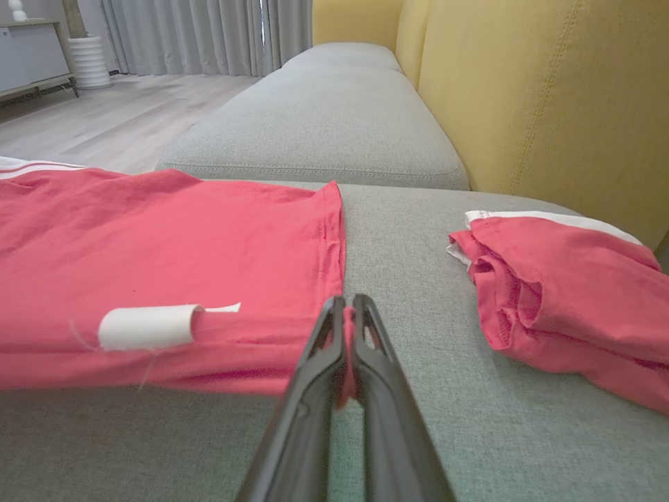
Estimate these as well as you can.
which one closer to camera, pixel (x=530, y=482) or pixel (x=517, y=104)?
pixel (x=530, y=482)
how far away is pixel (x=39, y=224) from the camera in this shot
[inches] Digits only.
10.8
At what distance from the camera does pixel (x=160, y=431) appear in inches? Digits only.
6.1
